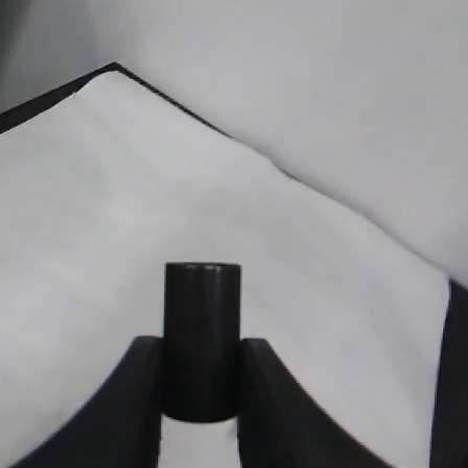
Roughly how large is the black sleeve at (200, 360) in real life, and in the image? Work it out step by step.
Physical span ~ 3.3 cm
Edges: (200, 422), (202, 263)
Apparent span = sqrt((202 - 200)**2 + (422 - 263)**2) = 159 px
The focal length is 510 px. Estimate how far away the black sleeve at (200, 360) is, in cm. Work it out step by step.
Depth = focal length * physical span / apparent span = 510 * 3.3 / 159 = 10.6 cm
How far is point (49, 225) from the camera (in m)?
0.535
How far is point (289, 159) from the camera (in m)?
0.755
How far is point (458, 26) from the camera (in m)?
0.558
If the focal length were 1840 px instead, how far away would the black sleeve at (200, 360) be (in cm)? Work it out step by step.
Depth = focal length * physical span / apparent span = 1840 * 3.3 / 159 = 38.2 cm
